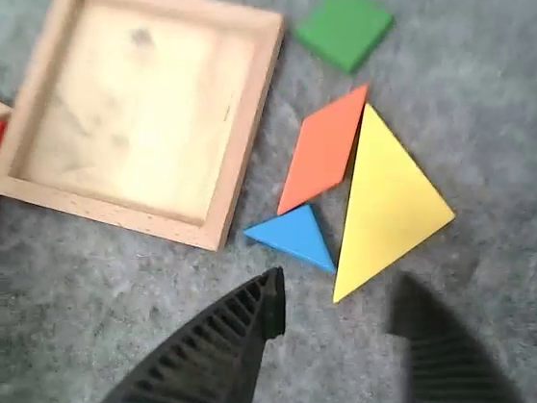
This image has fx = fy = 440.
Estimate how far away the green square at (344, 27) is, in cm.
23.3
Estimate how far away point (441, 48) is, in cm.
21.5
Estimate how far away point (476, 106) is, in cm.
21.0
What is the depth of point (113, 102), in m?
0.23
